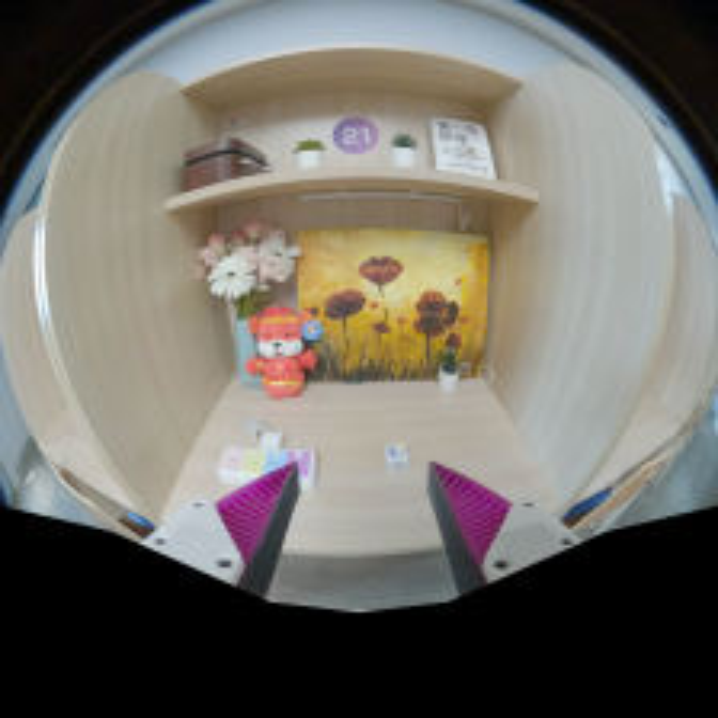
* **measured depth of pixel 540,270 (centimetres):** 44.8
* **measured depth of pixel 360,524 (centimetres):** 39.4
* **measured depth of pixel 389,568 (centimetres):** 88.1
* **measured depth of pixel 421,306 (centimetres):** 68.7
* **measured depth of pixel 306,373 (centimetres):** 74.3
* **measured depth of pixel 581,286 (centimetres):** 33.4
